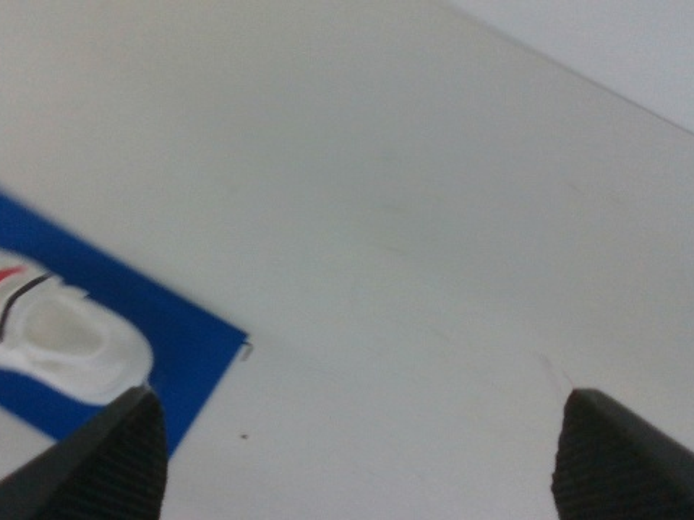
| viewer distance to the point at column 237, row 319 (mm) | 398 |
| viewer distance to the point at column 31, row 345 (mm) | 332 |
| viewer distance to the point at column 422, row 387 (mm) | 396 |
